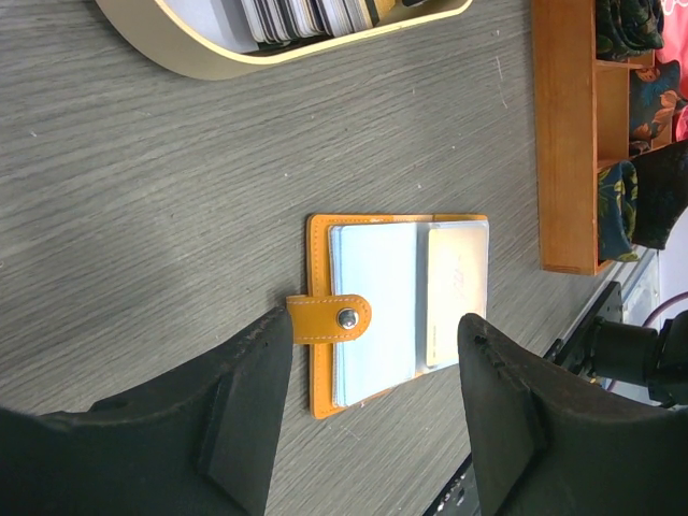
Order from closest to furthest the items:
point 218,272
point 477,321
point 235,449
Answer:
1. point 235,449
2. point 477,321
3. point 218,272

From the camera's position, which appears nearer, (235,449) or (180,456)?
(180,456)

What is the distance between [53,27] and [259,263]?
0.110 meters

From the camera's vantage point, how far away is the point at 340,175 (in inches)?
9.48

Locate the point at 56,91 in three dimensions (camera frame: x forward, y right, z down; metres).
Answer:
(0.157, -0.092, -0.054)

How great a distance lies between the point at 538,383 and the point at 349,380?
16.9cm

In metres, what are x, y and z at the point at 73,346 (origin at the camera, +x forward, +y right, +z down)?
(0.166, -0.093, 0.031)

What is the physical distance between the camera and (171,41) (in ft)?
0.482

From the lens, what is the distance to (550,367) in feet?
0.302

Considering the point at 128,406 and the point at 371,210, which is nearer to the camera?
the point at 128,406

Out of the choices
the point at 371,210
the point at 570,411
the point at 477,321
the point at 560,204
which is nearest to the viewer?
the point at 570,411

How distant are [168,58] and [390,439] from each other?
23.7 centimetres

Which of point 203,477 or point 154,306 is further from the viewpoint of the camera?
point 154,306

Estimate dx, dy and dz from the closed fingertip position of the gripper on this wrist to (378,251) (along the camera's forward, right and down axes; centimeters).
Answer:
(10.2, 1.0, -2.3)

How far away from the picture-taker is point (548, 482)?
6.6cm

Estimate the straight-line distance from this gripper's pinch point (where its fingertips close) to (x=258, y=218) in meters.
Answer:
0.086

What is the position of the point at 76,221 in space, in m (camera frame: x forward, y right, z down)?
(0.164, -0.090, -0.012)

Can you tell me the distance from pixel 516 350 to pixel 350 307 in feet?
0.380

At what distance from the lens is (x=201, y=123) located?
190 mm

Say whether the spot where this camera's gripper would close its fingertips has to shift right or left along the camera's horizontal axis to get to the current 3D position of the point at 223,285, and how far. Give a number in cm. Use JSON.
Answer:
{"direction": "left", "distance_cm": 6.0}

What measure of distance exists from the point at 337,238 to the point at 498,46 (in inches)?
8.39

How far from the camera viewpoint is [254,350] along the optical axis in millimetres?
106

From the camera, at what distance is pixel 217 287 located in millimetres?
201

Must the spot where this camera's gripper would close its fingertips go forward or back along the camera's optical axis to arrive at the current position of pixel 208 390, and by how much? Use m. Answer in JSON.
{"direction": "back", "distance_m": 0.067}

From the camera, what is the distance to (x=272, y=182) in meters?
0.214

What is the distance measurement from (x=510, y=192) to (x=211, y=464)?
0.335m

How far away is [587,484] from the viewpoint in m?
0.055
